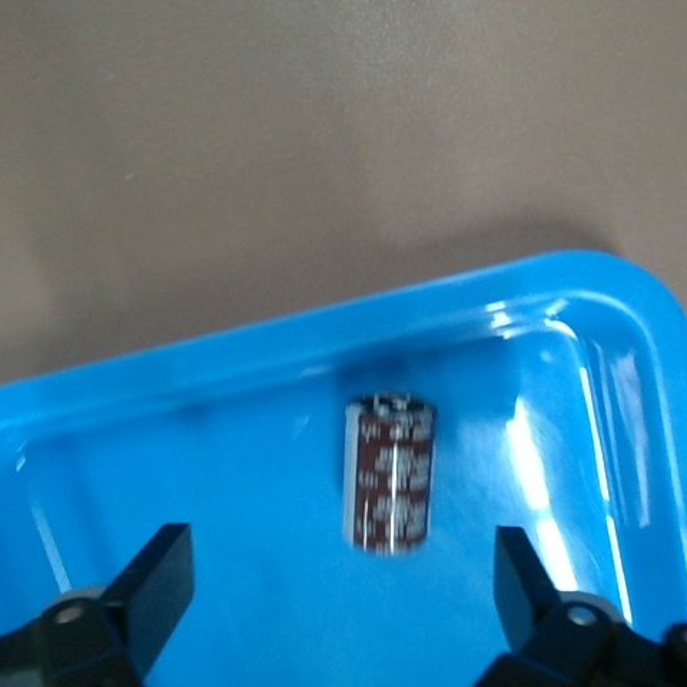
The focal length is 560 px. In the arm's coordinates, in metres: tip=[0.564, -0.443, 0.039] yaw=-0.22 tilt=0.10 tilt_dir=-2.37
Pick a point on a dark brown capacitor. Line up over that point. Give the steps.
Dark brown capacitor: pixel (391, 473)
Going straight down, the gripper lands at: (349, 530)
Error right in the image ≈ 0.014 m
Error up in the image ≈ 0.021 m
Image right, in the arm's axes = (cos(yaw), sin(yaw)) = (cos(-0.22), sin(-0.22)) = (0.976, -0.218)
Image up, in the arm's axes = (-sin(yaw), cos(yaw)) = (0.218, 0.976)
Move = error right × image right + error up × image up = 0.014 × (0.976, -0.218) + 0.021 × (0.218, 0.976) = (0.018, 0.017) m
Goal = tip + move = (0.564, -0.443) + (0.018, 0.017) = (0.582, -0.426) m
Length of the move = √(0.018² + 0.017²) = 0.025 m
Lined up before the move (within 0.02 m)? 0.025 ≥ 0.02, so no
